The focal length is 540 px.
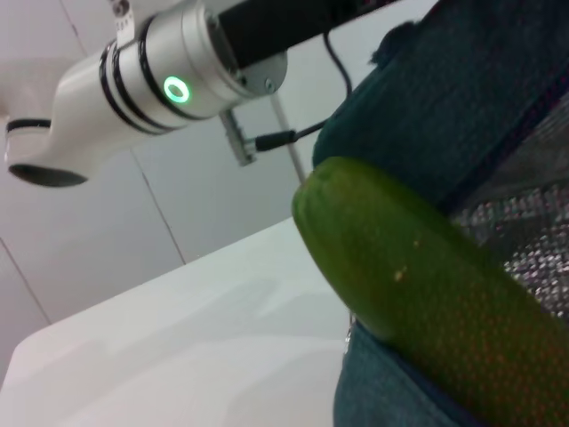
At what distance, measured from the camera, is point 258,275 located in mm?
611

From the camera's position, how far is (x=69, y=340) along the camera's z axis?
2.007 feet

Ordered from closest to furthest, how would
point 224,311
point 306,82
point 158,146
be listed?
point 224,311 → point 306,82 → point 158,146

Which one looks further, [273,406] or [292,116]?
[292,116]

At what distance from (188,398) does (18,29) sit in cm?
103.5

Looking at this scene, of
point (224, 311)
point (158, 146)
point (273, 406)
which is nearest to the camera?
point (273, 406)

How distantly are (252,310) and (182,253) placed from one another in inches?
36.57

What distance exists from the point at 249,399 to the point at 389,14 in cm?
49.7

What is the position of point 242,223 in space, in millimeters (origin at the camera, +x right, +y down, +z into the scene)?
(-128, 22, 1422)

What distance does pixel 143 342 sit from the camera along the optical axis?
54.9 centimetres

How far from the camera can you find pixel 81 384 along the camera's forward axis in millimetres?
510

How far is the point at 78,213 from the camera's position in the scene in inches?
53.07

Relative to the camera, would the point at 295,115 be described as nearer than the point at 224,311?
No

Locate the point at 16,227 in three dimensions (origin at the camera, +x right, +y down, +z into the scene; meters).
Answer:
(-0.676, 0.029, 1.342)

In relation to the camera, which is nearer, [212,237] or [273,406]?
[273,406]

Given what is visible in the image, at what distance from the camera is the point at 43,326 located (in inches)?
57.78

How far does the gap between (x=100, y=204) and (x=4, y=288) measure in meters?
0.355

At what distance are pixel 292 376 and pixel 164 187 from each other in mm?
1015

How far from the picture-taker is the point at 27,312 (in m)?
1.449

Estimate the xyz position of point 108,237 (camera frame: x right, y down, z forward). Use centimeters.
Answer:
(-46.7, 5.5, 138.5)

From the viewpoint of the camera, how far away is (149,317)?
602mm

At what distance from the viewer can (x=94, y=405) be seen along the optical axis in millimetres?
470

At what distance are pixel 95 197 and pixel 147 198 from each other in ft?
0.401
